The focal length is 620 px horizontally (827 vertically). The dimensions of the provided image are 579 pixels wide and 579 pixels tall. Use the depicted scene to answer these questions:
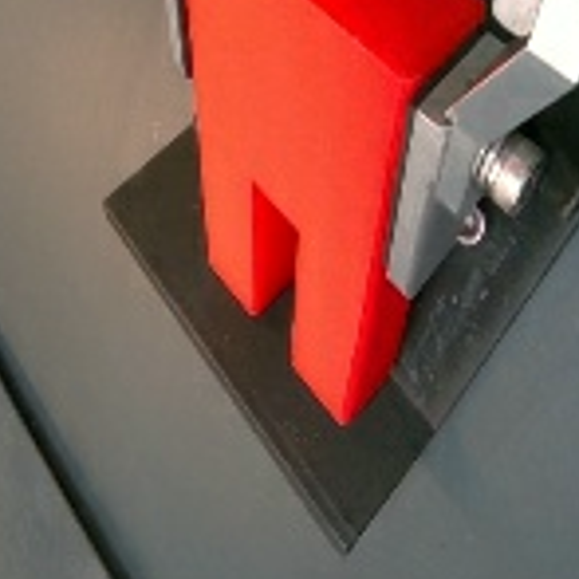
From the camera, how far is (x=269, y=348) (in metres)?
0.20

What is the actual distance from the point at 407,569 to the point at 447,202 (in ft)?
0.42

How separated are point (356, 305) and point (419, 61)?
5.5 cm

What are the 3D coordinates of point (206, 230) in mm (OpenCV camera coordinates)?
(-29, -16, 213)

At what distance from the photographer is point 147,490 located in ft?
0.89

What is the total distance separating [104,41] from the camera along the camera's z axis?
0.26 m

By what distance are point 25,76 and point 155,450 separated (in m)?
0.14

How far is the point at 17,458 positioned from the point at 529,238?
24.2 centimetres

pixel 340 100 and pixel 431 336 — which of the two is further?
pixel 431 336

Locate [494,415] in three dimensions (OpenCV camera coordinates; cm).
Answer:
(6.3, 2.9, 19.0)

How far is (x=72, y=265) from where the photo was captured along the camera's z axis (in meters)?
0.28

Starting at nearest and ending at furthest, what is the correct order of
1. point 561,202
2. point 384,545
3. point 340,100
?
point 340,100 < point 561,202 < point 384,545

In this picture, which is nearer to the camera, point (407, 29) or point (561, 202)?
point (407, 29)

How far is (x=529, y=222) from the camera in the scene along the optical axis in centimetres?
17.2

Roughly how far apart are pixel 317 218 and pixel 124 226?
92mm

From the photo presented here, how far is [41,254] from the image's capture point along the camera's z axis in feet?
0.96

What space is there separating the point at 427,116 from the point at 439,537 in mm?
131

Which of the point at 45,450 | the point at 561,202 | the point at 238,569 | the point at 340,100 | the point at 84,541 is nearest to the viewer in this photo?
the point at 340,100

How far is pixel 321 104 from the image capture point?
0.12m

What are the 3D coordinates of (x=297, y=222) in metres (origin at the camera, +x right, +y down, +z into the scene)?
(0.002, -0.013, 0.153)

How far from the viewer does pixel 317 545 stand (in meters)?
0.23

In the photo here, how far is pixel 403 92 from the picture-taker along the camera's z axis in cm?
10.6

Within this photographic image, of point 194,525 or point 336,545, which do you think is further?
point 194,525
